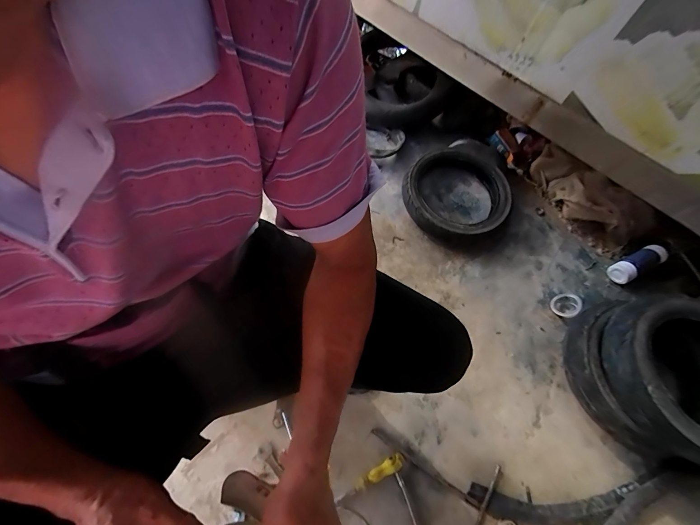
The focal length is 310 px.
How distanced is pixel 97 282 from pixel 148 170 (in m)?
0.11

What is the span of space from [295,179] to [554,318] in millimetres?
919

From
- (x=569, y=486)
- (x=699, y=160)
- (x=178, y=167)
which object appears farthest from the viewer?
(x=569, y=486)

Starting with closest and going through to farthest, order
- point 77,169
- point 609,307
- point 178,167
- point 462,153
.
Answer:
point 77,169 → point 178,167 → point 609,307 → point 462,153

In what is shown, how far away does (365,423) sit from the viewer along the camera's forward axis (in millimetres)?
771

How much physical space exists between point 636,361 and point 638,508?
1.051ft

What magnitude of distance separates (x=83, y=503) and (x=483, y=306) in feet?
2.89

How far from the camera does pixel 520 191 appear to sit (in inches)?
42.19

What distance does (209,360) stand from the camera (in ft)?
1.28

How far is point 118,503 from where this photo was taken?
0.942 ft

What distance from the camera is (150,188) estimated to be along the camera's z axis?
0.21 metres

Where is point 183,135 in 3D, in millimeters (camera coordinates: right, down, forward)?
(-108, -82, 199)

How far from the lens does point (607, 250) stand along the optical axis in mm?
977

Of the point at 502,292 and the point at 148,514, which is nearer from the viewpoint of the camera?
the point at 148,514

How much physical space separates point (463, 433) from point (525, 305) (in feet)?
1.33

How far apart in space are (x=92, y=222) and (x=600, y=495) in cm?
106.6

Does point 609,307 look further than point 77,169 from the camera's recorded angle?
Yes

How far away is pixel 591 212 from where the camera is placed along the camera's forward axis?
36.27 inches

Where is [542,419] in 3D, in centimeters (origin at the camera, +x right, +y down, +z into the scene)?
(49.2, 40.2, 78.3)

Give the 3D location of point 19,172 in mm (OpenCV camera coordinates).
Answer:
(-181, -49, 168)

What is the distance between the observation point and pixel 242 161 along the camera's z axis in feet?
0.76

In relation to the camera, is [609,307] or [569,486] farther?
[609,307]

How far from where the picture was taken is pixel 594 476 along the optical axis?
2.388ft
